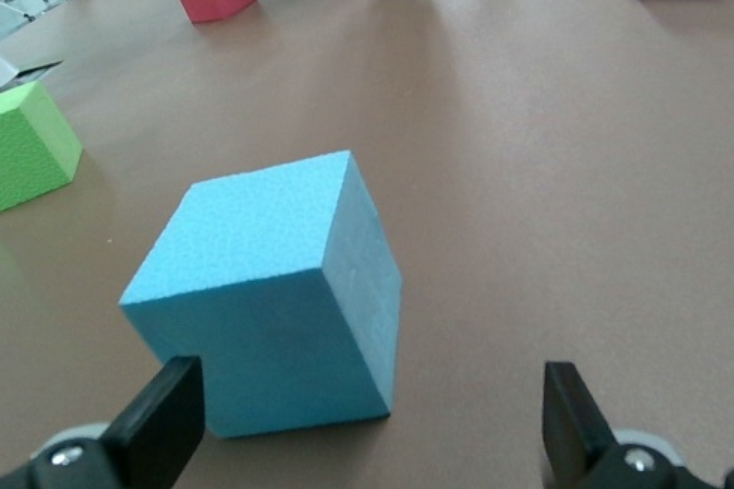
[request] My fingers need to get to the block near (273, 302). Left or right, up or down, forward or back, by how much each?
[reply] Left 27 millimetres / up 23 millimetres / back 7 millimetres
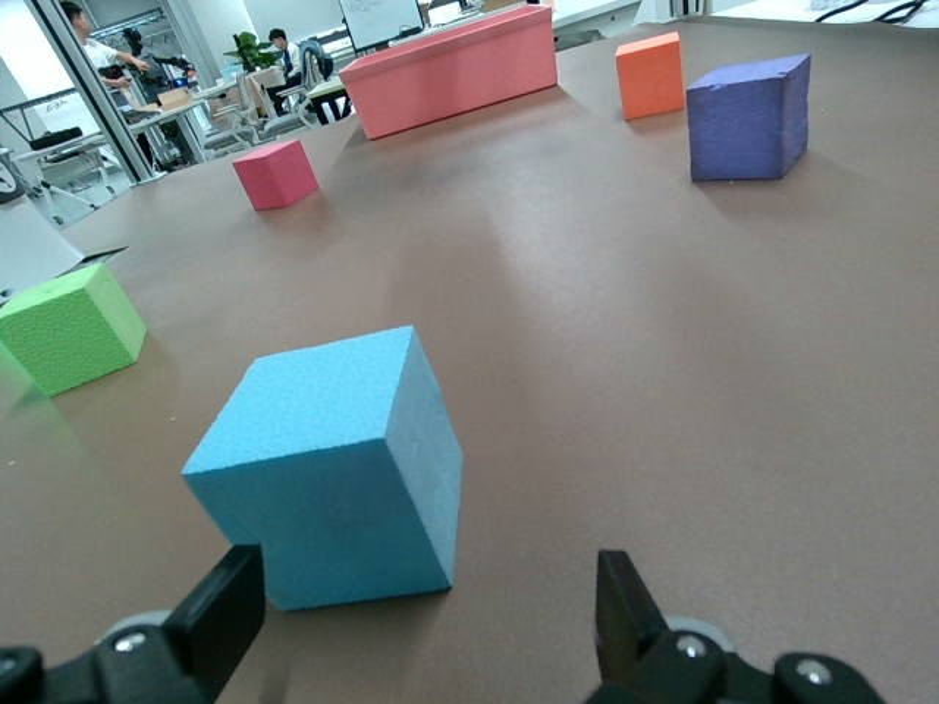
[request] My fingers need to get to the block near (329, 471). Left or right, up or down, forward or back, by how much each?
[reply] Left 27 millimetres / up 30 millimetres / back 11 millimetres
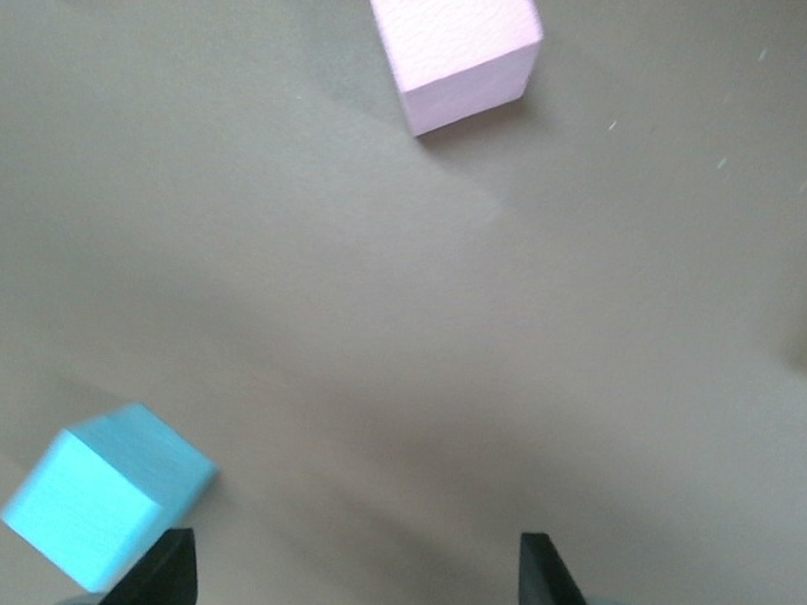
[request] My fingers need to get to the pink cube near (454, 56). Left or right, up or down, forward or back, by how much each?
[reply] Right 35 millimetres / up 171 millimetres / forward 85 millimetres
